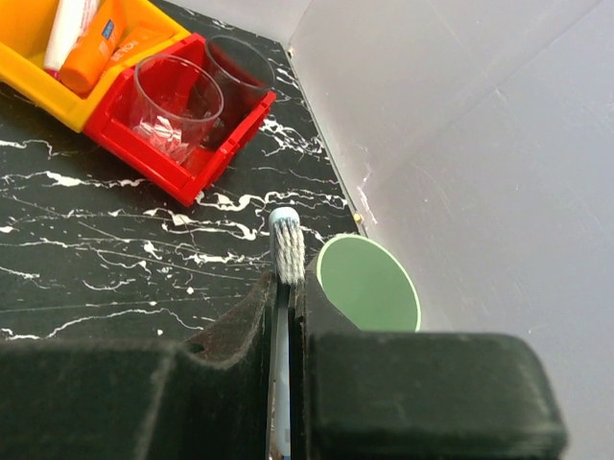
What depth would a depth sensor at the camera report for the spot at (16,203) in centimeters?
Answer: 31.2 cm
What is the depth value of the spot at (511,116) in centimeters?
Answer: 41.5 cm
For the mint-green plastic cup at (369,284) and the slim pale toothbrush at (286,241), which is farther from the camera?
Answer: the mint-green plastic cup
Is the spot at (442,322) nearer the camera than the spot at (361,114), or is it the reverse?
Answer: the spot at (442,322)
